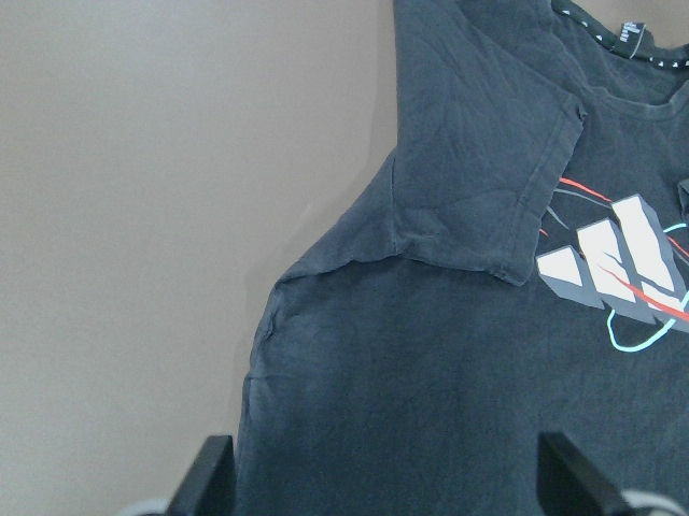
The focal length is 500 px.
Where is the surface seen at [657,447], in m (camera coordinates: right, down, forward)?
(0.220, 0.132, 0.351)

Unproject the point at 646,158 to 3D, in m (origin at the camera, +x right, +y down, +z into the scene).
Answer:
(0.283, -0.096, 0.468)

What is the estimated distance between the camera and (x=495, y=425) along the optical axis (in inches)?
12.47

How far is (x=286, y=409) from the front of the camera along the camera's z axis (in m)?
0.279

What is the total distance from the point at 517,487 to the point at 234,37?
364 millimetres

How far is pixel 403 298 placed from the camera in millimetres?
327

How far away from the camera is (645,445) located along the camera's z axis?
0.348 meters

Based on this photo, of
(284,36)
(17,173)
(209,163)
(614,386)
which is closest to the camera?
(17,173)

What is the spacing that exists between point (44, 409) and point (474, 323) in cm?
25.5

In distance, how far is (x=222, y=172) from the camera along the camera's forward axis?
32.4 cm

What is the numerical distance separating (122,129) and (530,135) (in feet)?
1.047

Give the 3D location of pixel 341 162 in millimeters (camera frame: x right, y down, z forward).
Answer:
(-2, -69, 355)

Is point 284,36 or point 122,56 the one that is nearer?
point 122,56

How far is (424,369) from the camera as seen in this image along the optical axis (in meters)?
0.315

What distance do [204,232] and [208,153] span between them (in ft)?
0.192

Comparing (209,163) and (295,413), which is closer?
(295,413)

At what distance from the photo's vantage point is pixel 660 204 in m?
0.453

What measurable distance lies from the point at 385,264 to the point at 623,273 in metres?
0.209

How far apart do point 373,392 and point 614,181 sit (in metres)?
0.304

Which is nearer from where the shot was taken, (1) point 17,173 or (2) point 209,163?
(1) point 17,173

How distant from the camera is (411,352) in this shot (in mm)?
316

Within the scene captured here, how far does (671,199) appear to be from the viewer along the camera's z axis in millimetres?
462

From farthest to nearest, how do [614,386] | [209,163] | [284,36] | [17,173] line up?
[284,36]
[614,386]
[209,163]
[17,173]
